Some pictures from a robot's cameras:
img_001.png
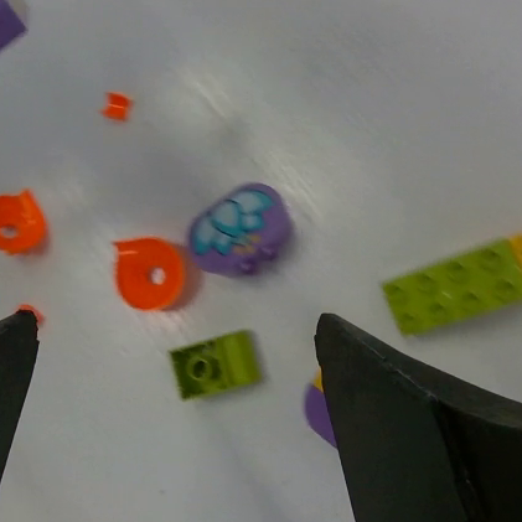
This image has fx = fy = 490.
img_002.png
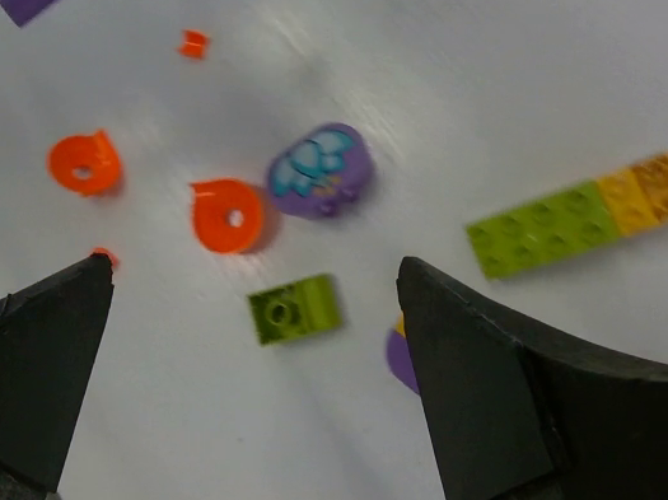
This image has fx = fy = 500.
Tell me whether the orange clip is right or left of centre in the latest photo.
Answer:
Left
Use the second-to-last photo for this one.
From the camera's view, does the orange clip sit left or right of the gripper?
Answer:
Left
